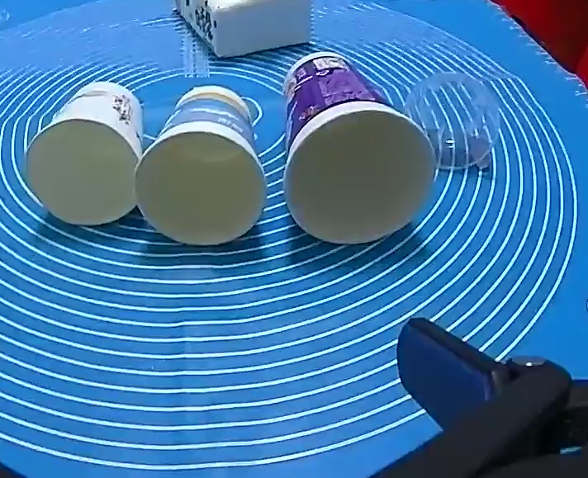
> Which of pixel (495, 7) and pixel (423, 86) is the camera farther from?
pixel (495, 7)
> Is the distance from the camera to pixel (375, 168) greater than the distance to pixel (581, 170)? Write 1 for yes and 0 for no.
0
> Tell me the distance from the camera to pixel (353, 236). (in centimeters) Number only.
33.9
